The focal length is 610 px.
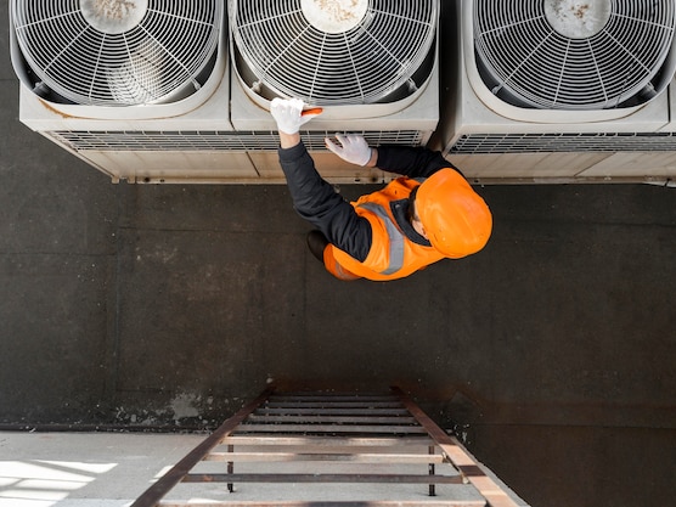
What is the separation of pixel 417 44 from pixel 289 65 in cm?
47

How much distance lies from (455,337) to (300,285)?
1.00 metres

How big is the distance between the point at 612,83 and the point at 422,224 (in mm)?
873

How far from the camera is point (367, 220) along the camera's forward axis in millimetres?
2430

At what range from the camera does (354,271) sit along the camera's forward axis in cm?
278

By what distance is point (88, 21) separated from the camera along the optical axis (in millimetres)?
2176

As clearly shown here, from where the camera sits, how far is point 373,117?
233 cm

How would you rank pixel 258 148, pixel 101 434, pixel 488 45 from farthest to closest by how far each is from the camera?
pixel 101 434 > pixel 258 148 > pixel 488 45

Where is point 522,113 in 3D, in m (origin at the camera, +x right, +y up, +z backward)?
(0.69, 0.53, -2.28)

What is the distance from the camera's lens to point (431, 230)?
7.22ft

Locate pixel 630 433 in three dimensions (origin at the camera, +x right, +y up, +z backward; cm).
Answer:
(180, -111, -372)

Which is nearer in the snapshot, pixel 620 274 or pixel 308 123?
pixel 308 123

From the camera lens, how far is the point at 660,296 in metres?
3.74

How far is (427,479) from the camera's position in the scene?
6.47ft

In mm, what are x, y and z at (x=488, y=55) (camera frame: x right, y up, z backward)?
(558, 736, -2254)

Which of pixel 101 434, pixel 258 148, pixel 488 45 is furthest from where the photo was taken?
pixel 101 434

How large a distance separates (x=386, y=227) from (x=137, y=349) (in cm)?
201

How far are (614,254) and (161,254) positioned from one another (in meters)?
2.78

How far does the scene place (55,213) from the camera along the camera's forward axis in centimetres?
375

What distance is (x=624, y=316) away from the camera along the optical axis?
12.2 ft

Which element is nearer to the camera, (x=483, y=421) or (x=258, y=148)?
(x=258, y=148)

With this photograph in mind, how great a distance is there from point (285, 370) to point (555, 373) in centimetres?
165

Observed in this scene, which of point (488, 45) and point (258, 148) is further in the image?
point (258, 148)
